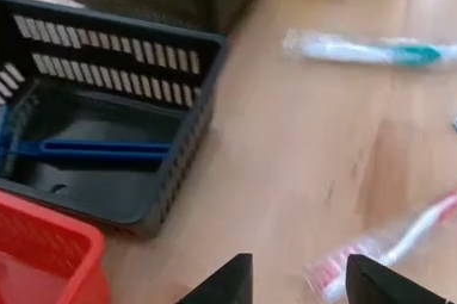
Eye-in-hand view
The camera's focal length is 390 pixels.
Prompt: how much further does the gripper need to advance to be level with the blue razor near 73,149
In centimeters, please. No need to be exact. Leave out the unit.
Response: 12

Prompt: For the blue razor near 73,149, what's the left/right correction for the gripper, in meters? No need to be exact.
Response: 0.12 left

